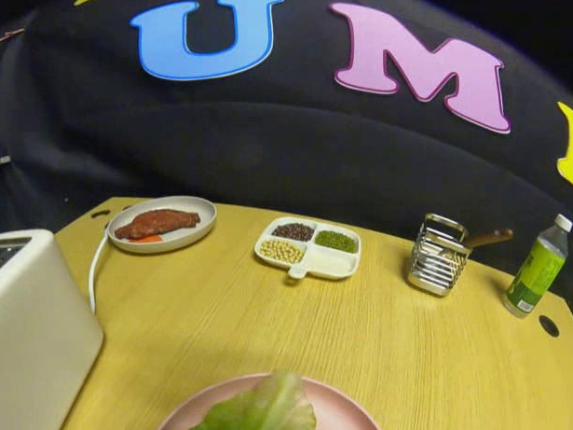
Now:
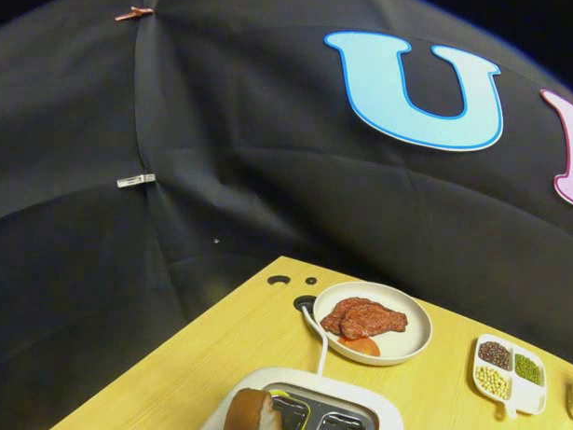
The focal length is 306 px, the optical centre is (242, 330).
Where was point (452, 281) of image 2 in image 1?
[257, 184]
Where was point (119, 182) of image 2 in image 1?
out of view
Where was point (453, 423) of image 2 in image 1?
[225, 290]
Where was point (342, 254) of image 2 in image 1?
[166, 184]
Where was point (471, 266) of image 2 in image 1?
[271, 166]
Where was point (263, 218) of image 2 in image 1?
[96, 171]
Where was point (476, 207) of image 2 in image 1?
[261, 113]
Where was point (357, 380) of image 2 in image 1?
[131, 267]
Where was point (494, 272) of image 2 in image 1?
[296, 167]
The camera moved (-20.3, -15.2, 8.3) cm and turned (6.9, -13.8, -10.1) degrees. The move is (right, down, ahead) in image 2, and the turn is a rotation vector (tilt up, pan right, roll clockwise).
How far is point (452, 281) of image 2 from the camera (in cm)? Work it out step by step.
Match in image 1: (257, 184)
Lens distortion: too large to triangulate
Estimated depth ≈ 52.4 cm
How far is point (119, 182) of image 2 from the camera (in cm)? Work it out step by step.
Match in image 1: out of view, so can't triangulate
Estimated depth ≈ 65.6 cm
